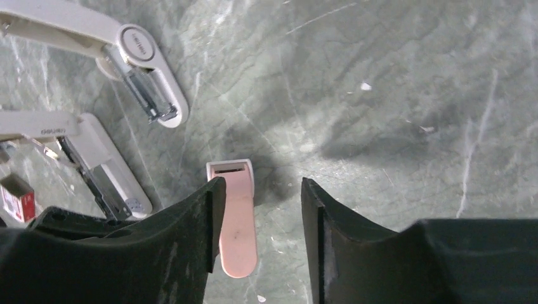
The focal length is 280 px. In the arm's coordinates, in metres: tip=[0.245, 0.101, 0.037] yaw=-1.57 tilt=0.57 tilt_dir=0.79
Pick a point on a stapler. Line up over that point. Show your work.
Stapler: at (36, 128)
Spot straight below the gripper: (285, 159)
Error right in the picture: about -0.172 m
Error up in the picture: about 0.010 m
Picture right, in the arm's axes = (cos(yaw), sin(yaw)) = (cos(-1.57), sin(-1.57)) = (0.001, -1.000)
Picture up, in the arm's axes = (-sin(yaw), cos(yaw)) = (1.000, 0.001)
Move = error right * picture right + error up * picture up = -0.172 * (0.001, -1.000) + 0.010 * (1.000, 0.001) = (0.010, 0.172) m
Target = tip + move = (0.245, 0.101) + (0.010, 0.172) = (0.255, 0.273) m
Length of the move = sqrt(0.010^2 + 0.172^2) = 0.172 m
Lined up to begin with (within 0.02 m)? 0.172 >= 0.02, so no
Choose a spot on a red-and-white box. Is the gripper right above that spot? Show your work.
Red-and-white box: at (17, 191)
Spot straight below the gripper: (285, 159)
Error right in the picture: about -0.366 m
Error up in the picture: about -0.125 m
Picture right, in the arm's axes = (cos(yaw), sin(yaw)) = (cos(-1.57), sin(-1.57)) = (0.001, -1.000)
Picture up, in the arm's axes = (-sin(yaw), cos(yaw)) = (1.000, 0.001)
Move = error right * picture right + error up * picture up = -0.366 * (0.001, -1.000) + (-0.125) * (1.000, 0.001) = (-0.125, 0.366) m
Target = tip + move = (0.245, 0.101) + (-0.125, 0.366) = (0.120, 0.467) m
Length of the move = sqrt((-0.125)^2 + 0.366^2) = 0.387 m
Lined up (within 0.02 m)? 0.387 >= 0.02, so no
